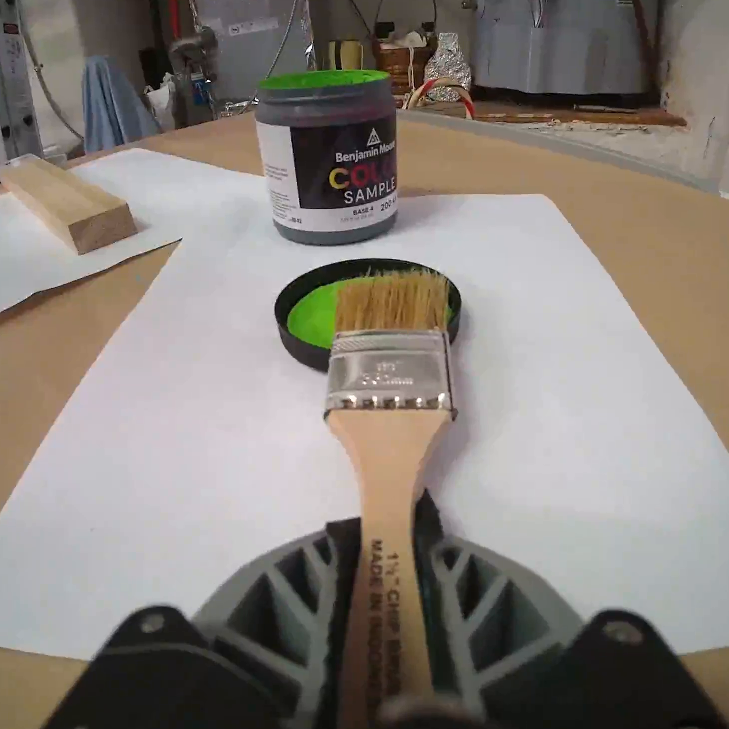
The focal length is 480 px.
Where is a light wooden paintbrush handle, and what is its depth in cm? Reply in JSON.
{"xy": [389, 444], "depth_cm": 12.4}
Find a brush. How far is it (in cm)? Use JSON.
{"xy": [389, 403], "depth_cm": 13.0}
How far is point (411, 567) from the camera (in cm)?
10.6
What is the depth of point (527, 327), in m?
0.191
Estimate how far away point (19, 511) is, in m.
0.129
